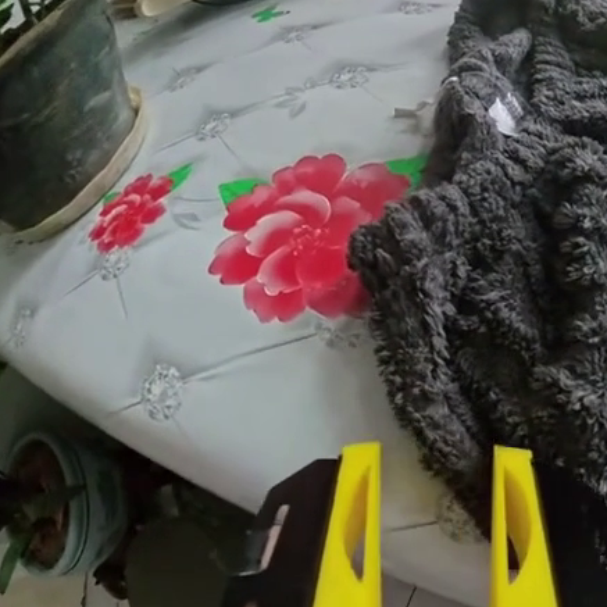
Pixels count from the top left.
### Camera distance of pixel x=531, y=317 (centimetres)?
That's 14.7 centimetres.

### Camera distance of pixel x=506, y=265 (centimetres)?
That's 16.3 centimetres.

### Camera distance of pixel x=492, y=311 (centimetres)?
That's 15.3 centimetres.

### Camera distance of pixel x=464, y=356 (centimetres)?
That's 15.8 centimetres.

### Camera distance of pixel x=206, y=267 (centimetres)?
That's 27.6 centimetres.

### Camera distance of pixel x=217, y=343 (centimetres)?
That's 24.5 centimetres.

